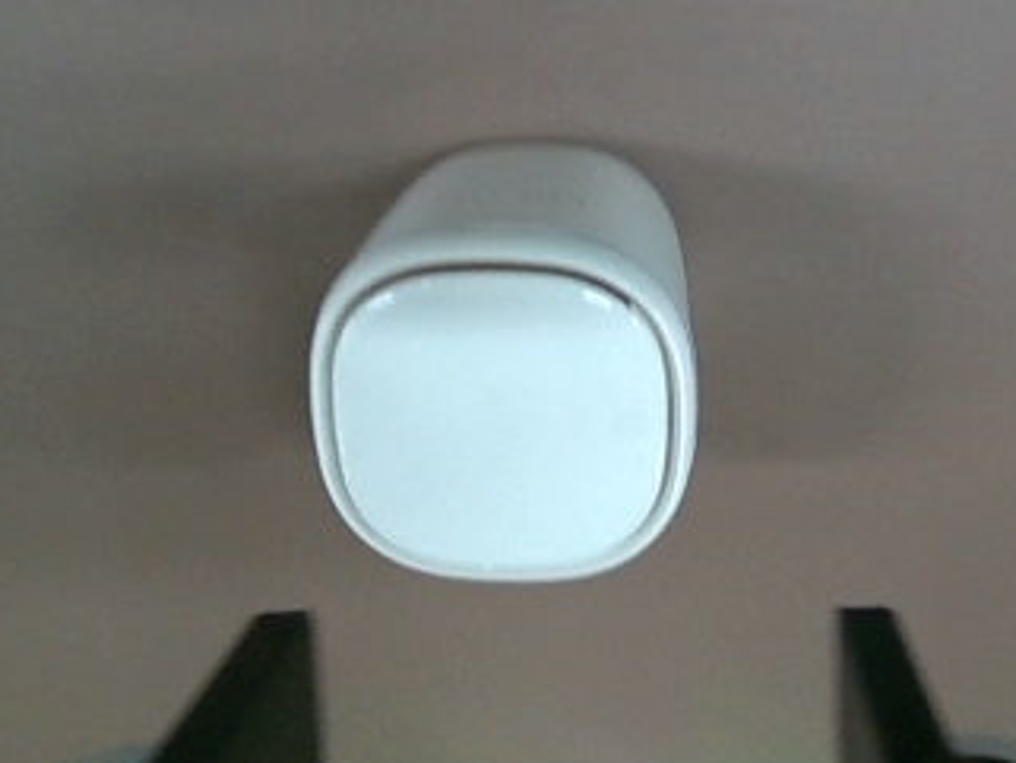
How wide is the lid seen at (504, 409) where the fingers would close on it? Report lengths in cm. Answer: 11.8
Camera-to-lid seen at (504, 409) range? Report lengths in cm. Answer: 41.9
